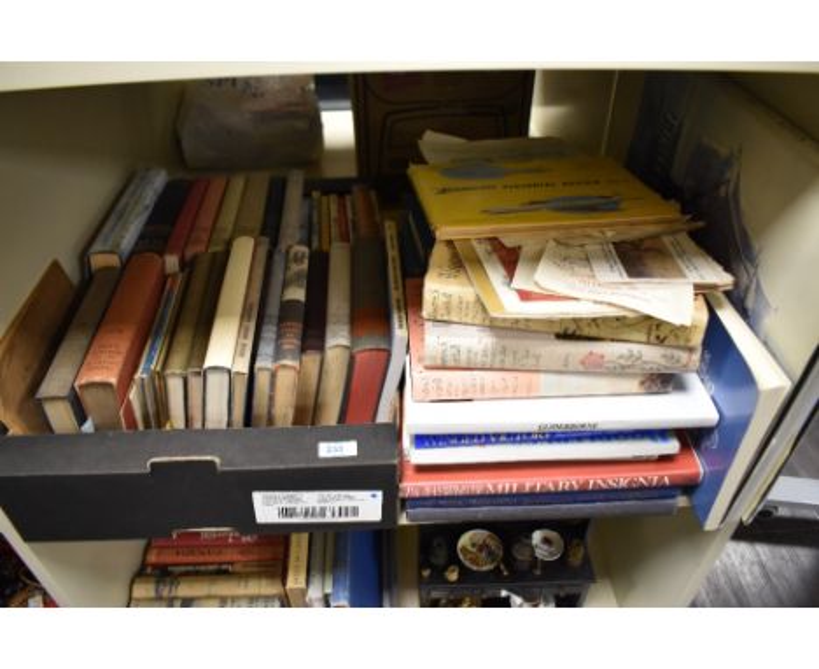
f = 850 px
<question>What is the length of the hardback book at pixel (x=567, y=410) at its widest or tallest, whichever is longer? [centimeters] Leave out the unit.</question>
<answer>29.1</answer>
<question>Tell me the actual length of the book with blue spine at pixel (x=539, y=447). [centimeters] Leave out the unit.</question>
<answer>26.2</answer>
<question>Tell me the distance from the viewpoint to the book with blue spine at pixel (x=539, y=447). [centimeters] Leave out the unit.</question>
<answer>83.4</answer>
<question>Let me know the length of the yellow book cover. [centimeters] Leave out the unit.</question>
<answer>25.9</answer>
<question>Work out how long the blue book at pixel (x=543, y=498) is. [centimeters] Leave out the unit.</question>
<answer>28.1</answer>
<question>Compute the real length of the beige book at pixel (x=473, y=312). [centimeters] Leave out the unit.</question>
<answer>25.4</answer>
